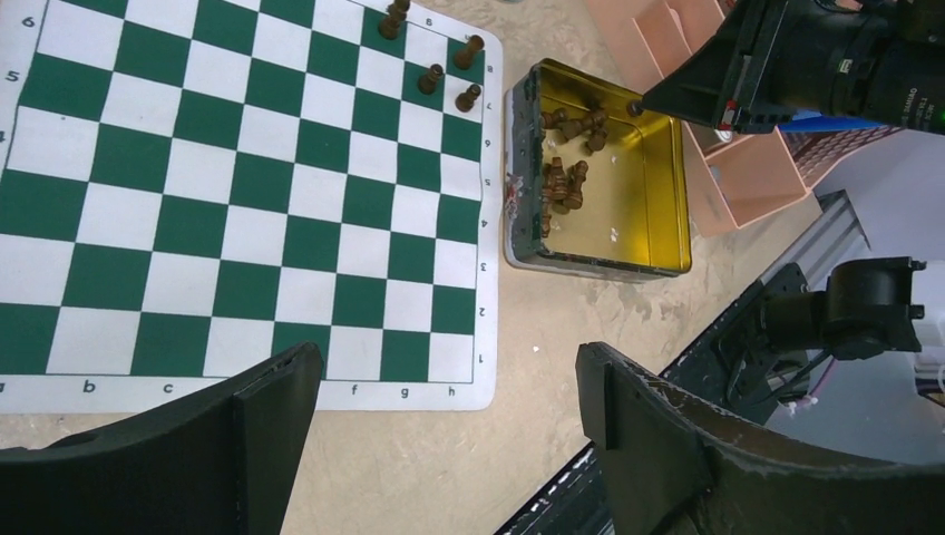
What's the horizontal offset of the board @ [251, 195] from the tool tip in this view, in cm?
Left by 14.5 cm.
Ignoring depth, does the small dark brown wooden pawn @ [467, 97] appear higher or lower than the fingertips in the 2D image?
Higher.
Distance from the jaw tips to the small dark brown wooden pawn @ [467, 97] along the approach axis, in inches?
~11.6 in.
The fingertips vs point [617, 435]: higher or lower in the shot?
Higher.
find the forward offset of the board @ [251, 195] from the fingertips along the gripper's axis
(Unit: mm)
~172 mm.
